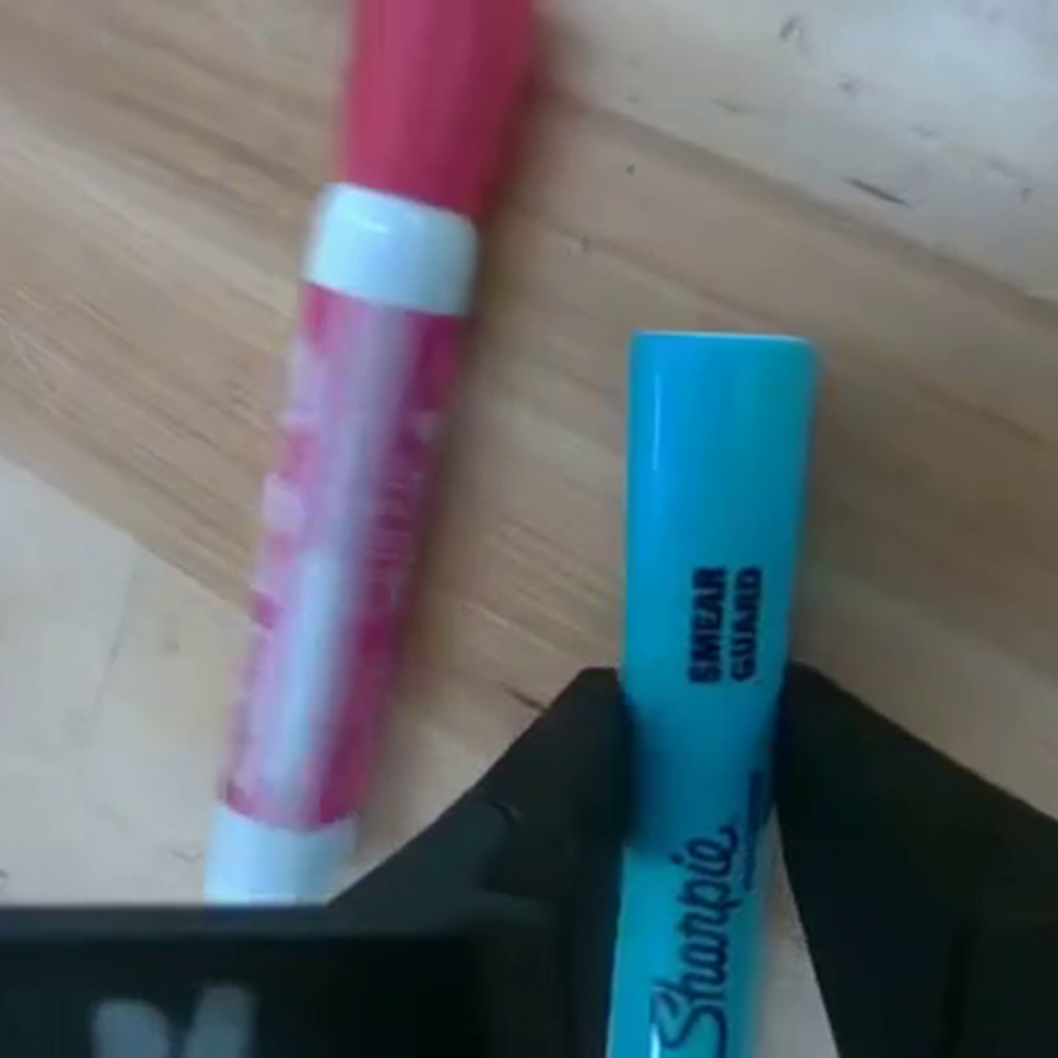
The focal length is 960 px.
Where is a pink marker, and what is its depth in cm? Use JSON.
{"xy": [354, 504], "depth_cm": 9.4}
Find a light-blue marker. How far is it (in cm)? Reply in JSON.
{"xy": [697, 589], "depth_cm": 8.3}
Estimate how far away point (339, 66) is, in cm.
9.1
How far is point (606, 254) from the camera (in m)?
0.088
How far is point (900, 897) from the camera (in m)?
0.069
